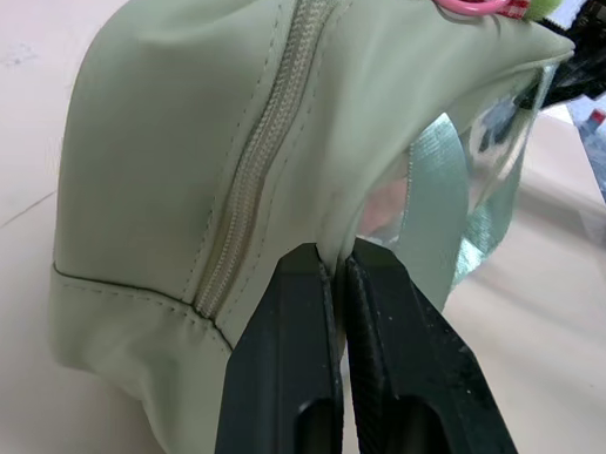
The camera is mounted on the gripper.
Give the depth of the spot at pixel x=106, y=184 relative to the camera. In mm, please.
Approx. 116 millimeters

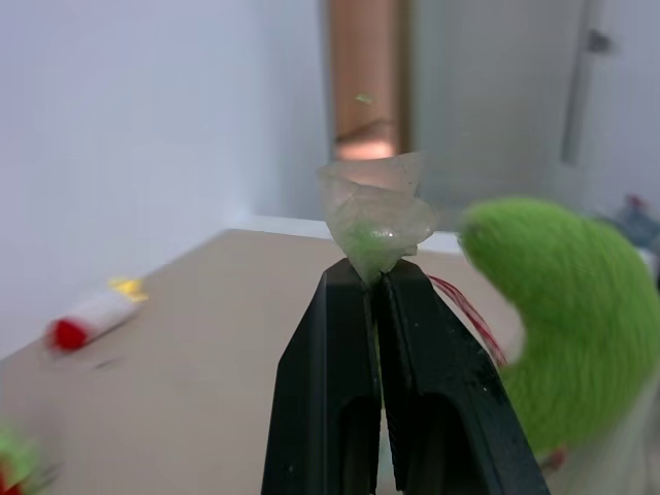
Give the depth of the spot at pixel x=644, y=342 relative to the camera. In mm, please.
Approx. 110 millimeters

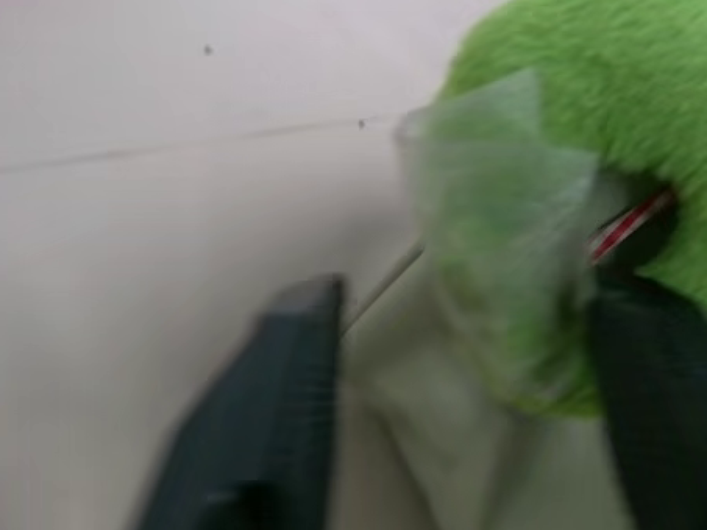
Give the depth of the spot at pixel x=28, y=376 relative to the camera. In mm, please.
Approx. 146 millimeters

